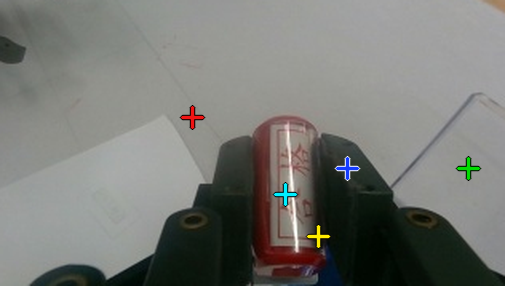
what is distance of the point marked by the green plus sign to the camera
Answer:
23.9 centimetres.
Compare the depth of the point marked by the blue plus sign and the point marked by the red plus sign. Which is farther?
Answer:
The point marked by the red plus sign.
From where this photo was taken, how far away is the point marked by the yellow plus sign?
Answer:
8.9 centimetres.
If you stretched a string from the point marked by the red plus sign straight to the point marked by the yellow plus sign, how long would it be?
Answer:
20.0 centimetres.
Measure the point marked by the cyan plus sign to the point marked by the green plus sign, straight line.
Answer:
20.4 centimetres.
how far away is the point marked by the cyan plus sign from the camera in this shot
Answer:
9.2 centimetres.
